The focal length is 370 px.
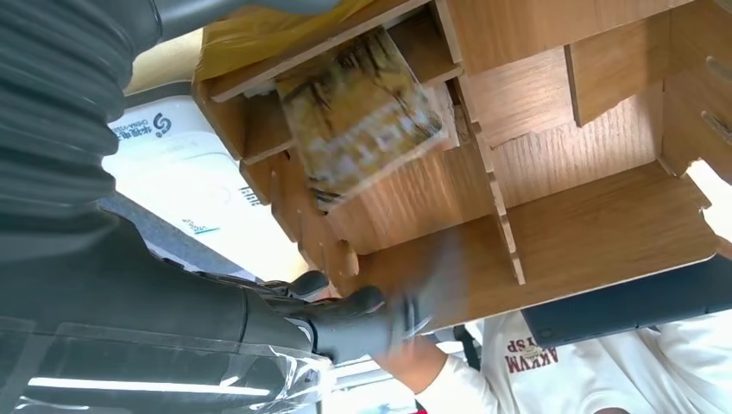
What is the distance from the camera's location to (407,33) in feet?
0.54

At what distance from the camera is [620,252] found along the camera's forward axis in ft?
0.68

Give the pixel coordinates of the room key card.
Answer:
(362, 112)

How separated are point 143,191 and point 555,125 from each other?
262 mm

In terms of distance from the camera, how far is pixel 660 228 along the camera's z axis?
0.20 meters

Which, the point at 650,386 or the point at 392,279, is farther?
the point at 650,386

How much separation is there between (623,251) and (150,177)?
0.29 meters

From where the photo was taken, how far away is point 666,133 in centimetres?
20.6

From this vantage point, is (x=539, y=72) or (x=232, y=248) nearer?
(x=539, y=72)

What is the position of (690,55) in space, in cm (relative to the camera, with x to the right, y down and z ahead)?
(14.9, -7.2, 16.9)

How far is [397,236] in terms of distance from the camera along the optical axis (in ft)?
0.85

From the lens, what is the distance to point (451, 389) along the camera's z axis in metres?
0.68

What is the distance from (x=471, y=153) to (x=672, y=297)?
0.37 m

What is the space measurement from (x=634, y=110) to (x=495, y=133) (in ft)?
0.25

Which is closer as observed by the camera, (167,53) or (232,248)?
(167,53)

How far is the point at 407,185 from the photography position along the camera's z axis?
0.23 meters

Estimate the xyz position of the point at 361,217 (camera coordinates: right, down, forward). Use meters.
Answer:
(-0.003, 0.004, 0.248)

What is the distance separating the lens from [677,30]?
0.17m
